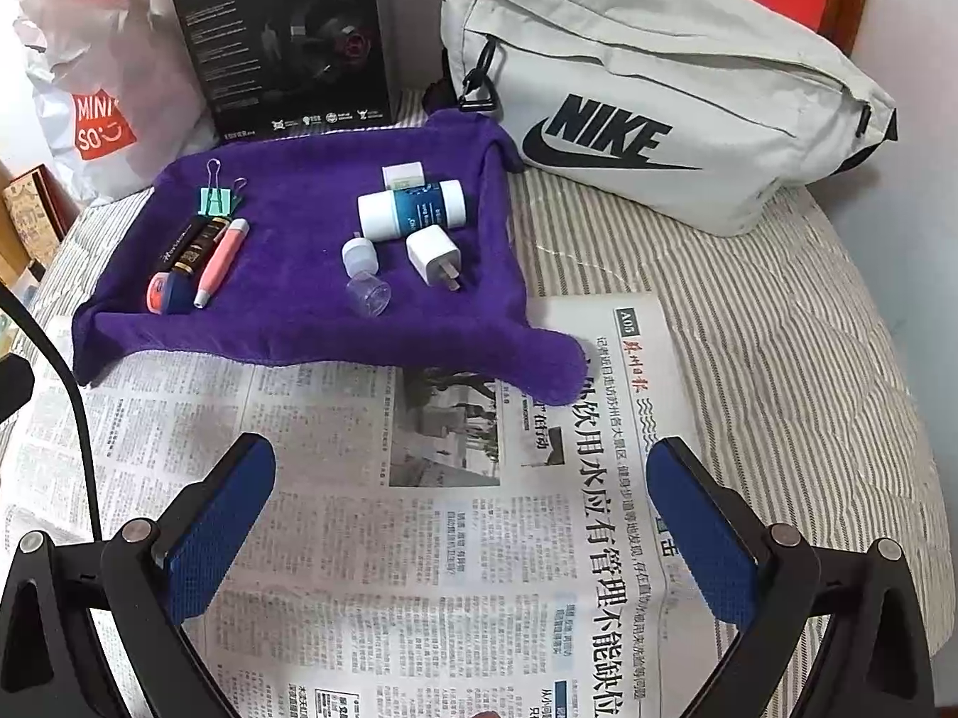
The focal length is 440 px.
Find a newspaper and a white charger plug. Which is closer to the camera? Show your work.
Newspaper: pixel (458, 549), depth: about 19.8 cm
White charger plug: pixel (434, 254), depth: about 27.8 cm
Comparison: 19.8 < 27.8
Closer to the camera: newspaper
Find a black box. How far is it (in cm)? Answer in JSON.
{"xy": [284, 17], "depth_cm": 32.2}
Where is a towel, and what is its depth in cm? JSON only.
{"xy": [296, 318], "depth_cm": 24.5}
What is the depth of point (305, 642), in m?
0.164
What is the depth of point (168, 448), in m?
0.232
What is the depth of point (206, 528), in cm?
6.8
